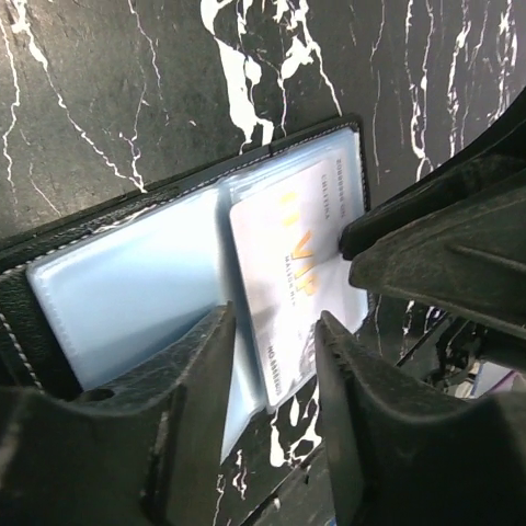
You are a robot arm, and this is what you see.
Camera view: the card holder at x=29, y=289 left or right of the gripper?

Left

Would the white VIP card remain out ahead of the end effector after it moves 5 cm forward? Answer yes or no.

No

lateral delta fingertips to the white VIP card

Right 0.6 cm

